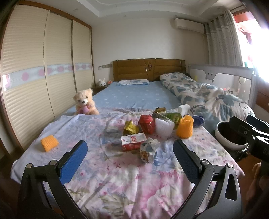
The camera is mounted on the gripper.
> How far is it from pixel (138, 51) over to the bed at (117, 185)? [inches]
101.7
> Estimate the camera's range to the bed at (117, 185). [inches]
8.1
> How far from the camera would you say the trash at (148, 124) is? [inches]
15.0
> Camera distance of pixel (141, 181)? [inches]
8.3
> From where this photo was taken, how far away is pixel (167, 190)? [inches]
6.9
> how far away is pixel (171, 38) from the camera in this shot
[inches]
76.3
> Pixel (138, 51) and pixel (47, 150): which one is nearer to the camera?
pixel (47, 150)
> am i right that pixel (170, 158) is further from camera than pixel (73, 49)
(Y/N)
N.
